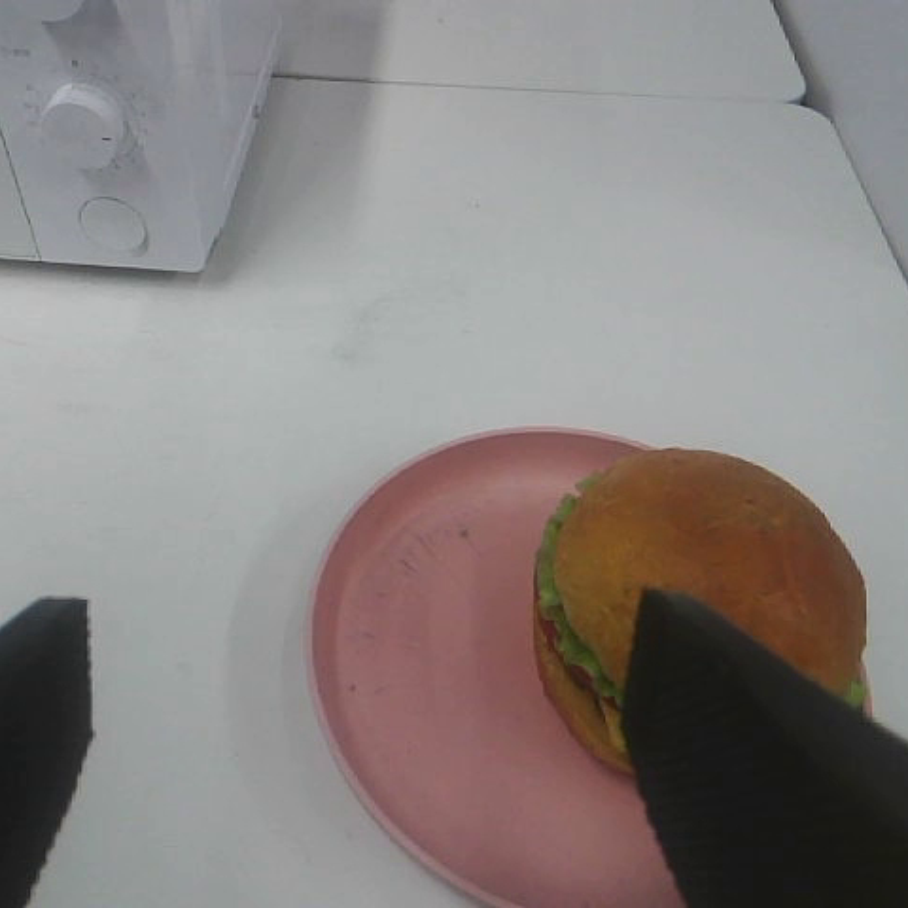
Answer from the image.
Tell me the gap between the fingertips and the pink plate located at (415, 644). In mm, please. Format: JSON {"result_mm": 281}
